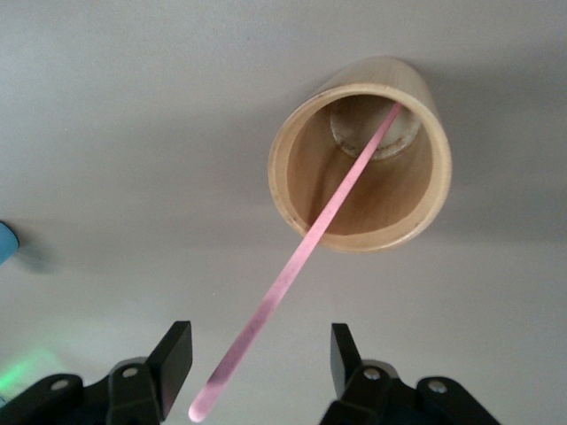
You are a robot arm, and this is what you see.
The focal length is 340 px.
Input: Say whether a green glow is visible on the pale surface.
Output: Yes, at lower left
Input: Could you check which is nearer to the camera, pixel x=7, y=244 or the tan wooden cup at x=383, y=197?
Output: tan wooden cup at x=383, y=197
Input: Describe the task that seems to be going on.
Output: Putting a pink stick in or taking it out of a wooden cup
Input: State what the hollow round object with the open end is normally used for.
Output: Holding small items or drinks
